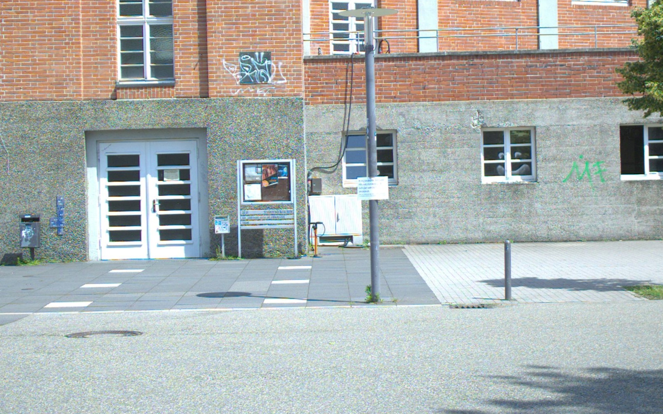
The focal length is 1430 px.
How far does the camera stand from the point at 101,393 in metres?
10.1

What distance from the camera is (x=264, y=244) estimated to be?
2746 cm

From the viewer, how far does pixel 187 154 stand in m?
27.9

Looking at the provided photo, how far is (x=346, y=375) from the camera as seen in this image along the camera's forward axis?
1092 cm

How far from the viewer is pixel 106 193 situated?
27.7m

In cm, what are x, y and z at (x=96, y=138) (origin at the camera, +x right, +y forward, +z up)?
(-453, 2749, 132)

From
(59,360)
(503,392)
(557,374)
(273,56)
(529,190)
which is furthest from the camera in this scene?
(529,190)

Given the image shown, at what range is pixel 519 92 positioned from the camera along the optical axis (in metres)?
30.3

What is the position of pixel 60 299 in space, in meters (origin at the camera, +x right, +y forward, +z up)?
(-3.83, 20.20, -1.30)

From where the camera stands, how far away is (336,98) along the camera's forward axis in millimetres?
30336

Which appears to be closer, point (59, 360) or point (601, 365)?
point (601, 365)

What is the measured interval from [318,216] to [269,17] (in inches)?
155

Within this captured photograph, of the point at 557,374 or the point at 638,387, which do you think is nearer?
the point at 638,387

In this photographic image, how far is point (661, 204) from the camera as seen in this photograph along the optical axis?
3032 cm

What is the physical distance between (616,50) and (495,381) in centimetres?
2083

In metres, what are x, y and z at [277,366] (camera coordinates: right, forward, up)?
(-0.43, 11.46, -1.27)

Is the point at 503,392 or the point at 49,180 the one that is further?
the point at 49,180

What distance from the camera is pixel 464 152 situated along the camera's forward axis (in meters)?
30.3

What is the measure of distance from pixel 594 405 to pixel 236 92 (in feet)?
61.4

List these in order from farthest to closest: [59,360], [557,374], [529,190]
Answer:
[529,190]
[59,360]
[557,374]

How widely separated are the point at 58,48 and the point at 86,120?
1466 millimetres

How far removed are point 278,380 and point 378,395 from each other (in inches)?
41.9

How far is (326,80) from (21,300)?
1186 cm
